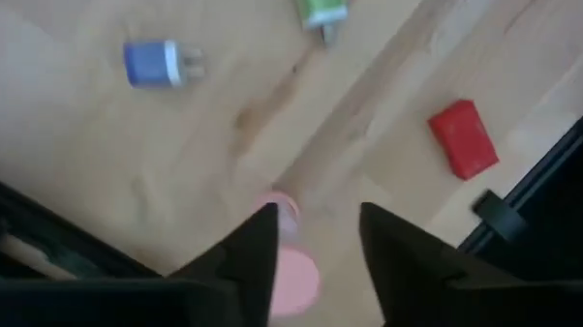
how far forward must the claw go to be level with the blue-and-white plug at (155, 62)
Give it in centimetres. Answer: roughly 11.5 centimetres
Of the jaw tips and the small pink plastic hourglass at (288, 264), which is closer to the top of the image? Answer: the jaw tips
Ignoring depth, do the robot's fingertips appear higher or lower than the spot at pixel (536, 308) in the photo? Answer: higher
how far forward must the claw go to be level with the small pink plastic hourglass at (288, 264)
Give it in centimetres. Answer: roughly 4.3 centimetres
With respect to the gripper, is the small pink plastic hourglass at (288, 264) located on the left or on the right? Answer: left
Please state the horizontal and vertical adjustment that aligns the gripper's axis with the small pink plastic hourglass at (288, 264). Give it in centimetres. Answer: 1.0 centimetres to the left, 5.7 centimetres down
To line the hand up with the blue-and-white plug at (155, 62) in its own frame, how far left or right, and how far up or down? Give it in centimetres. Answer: 9.7 centimetres to the left, 4.4 centimetres up
